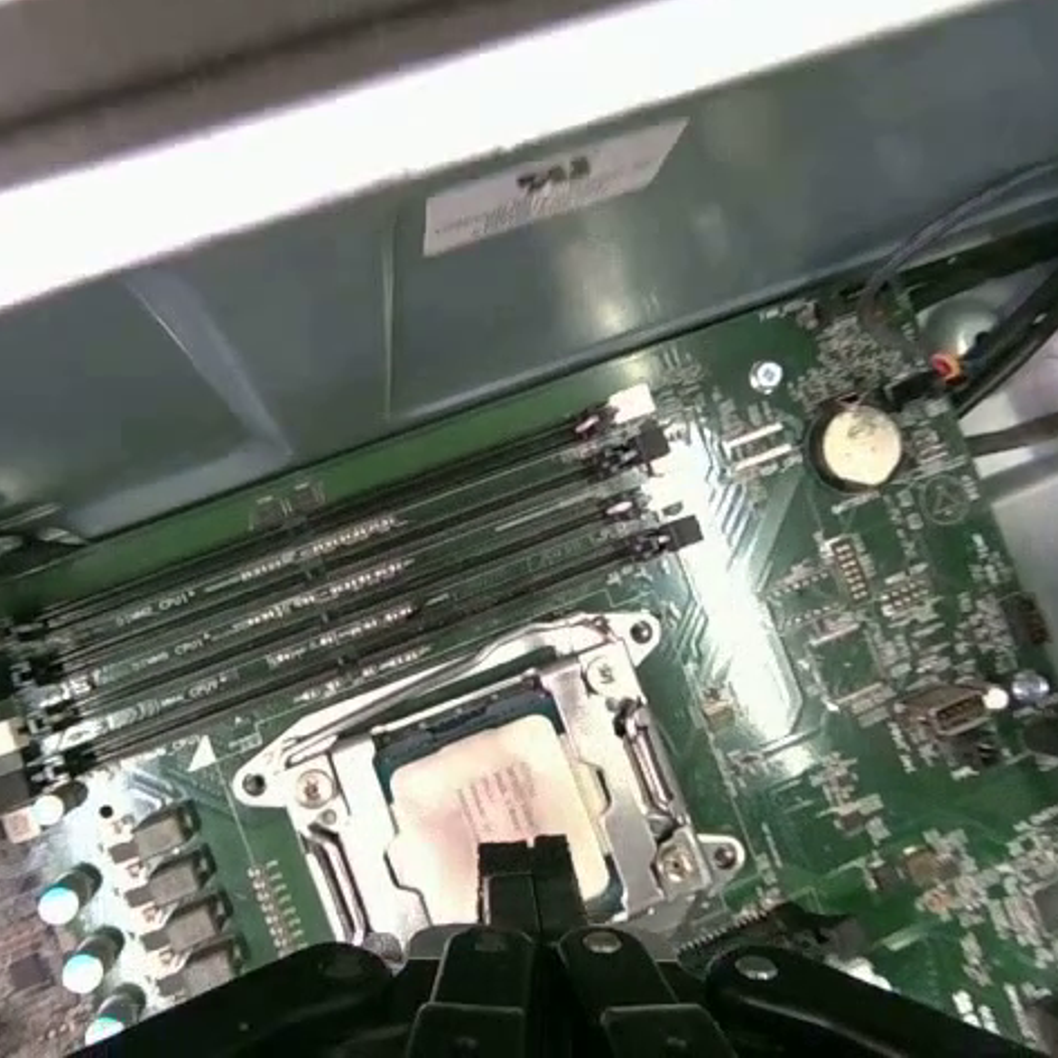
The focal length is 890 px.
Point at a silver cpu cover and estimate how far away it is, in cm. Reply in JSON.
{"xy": [548, 749], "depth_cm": 19.7}
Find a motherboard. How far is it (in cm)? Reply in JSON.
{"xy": [682, 608], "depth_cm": 21.0}
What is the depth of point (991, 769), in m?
0.216
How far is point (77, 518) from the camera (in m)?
0.186
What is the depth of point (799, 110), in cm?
10.5
